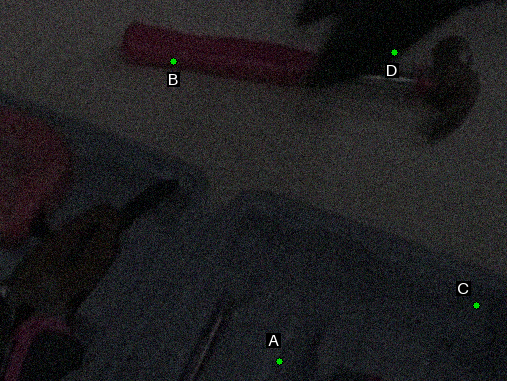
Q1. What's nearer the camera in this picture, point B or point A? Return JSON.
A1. {"value": "point A"}

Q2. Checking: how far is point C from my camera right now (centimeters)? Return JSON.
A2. {"value_cm": 27.7}

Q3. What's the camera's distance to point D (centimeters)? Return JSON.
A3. {"value_cm": 35.1}

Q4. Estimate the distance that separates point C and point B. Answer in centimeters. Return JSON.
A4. {"value_cm": 18.5}

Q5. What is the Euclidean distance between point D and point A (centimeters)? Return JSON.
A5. {"value_cm": 16.8}

